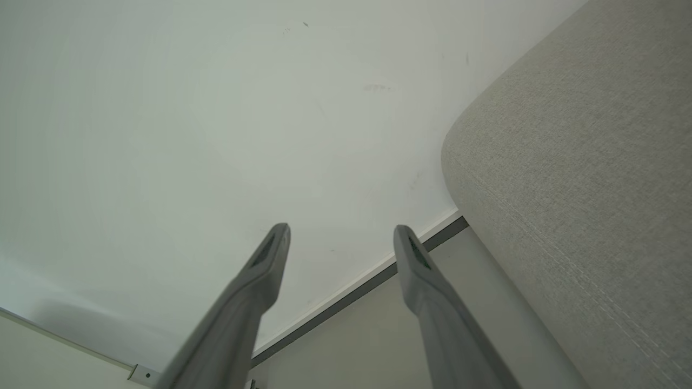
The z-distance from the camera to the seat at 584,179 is 19.9 cm.
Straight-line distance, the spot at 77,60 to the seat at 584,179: 77.7 cm.
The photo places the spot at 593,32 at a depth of 25.8 cm.
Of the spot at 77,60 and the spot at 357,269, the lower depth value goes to the spot at 77,60.
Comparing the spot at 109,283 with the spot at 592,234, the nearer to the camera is the spot at 592,234.
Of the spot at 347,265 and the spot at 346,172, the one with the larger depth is the spot at 347,265.
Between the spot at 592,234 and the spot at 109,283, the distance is 108.7 cm.
